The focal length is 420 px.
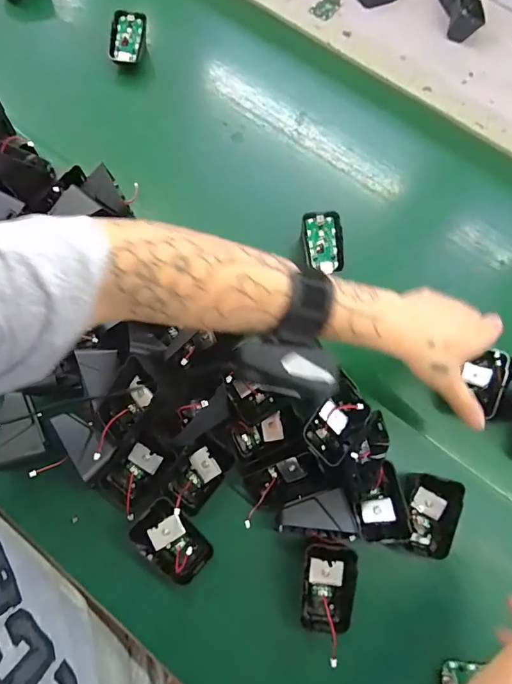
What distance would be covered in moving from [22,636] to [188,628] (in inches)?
6.23

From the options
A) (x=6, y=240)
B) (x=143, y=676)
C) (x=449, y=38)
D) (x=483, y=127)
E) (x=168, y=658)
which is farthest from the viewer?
(x=449, y=38)

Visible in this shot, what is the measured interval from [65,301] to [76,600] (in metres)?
0.30

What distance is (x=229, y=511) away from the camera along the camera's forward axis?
1.291ft

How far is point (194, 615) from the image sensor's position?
1.231 feet

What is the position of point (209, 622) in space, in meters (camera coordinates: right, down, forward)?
(-0.041, 0.243, 0.376)

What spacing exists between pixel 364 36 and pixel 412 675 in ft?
2.60

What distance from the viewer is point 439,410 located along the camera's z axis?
45.2cm

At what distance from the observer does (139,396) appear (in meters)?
0.36

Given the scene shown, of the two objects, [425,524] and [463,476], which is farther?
[463,476]

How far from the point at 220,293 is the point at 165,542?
23.2 cm

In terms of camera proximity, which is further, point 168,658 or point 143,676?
point 143,676

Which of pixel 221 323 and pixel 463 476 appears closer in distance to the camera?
pixel 221 323

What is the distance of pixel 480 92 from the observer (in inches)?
24.10

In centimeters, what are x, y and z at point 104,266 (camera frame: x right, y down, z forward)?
(-8.9, -4.4, 24.2)

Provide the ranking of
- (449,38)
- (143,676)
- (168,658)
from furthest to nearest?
(449,38) → (143,676) → (168,658)

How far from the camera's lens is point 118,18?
54.0cm

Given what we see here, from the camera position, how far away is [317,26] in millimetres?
628

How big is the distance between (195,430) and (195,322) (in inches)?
3.97

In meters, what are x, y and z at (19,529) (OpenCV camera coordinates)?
(-0.212, 0.166, 0.379)

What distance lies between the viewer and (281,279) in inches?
11.31

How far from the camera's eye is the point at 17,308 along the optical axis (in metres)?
0.21
